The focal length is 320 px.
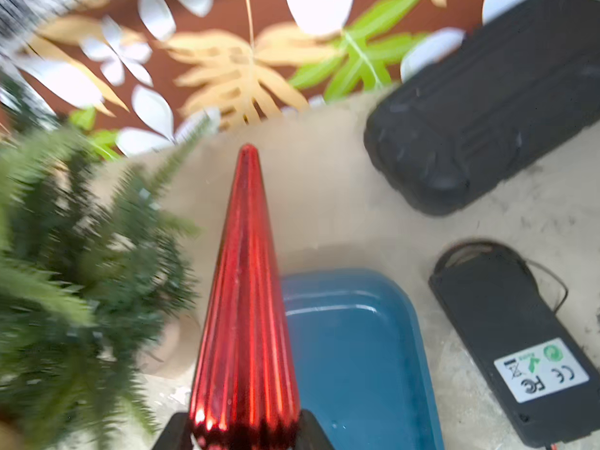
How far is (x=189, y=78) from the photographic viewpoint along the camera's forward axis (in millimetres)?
486

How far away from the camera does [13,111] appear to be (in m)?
0.18

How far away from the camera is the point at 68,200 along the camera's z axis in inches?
8.97

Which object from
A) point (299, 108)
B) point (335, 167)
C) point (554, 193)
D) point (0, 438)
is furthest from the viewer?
point (299, 108)

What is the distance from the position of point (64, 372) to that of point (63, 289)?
0.227 ft

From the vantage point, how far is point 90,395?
0.531 feet

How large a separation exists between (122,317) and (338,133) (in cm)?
38.0

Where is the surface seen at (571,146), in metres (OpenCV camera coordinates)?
(0.273, -0.073, 0.398)

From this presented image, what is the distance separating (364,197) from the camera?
426mm

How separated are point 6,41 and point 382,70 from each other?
0.46 m

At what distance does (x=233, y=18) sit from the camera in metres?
0.42

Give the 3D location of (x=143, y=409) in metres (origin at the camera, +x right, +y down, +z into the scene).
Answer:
(-0.105, 0.116, 0.198)

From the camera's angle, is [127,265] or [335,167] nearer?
[127,265]

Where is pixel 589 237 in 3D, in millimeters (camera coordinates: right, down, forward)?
(259, 13, 353)

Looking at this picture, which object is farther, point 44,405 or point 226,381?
point 44,405

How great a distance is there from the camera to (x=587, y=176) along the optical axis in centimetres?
37.9

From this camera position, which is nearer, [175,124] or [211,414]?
[211,414]

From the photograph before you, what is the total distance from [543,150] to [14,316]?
1.498ft

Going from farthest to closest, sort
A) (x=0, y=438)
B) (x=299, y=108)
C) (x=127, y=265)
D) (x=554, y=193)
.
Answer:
(x=299, y=108)
(x=554, y=193)
(x=127, y=265)
(x=0, y=438)

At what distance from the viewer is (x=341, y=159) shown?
46.2 cm

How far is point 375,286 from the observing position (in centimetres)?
32.0

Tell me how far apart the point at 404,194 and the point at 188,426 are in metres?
0.35

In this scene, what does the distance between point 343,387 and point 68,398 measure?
0.25 meters
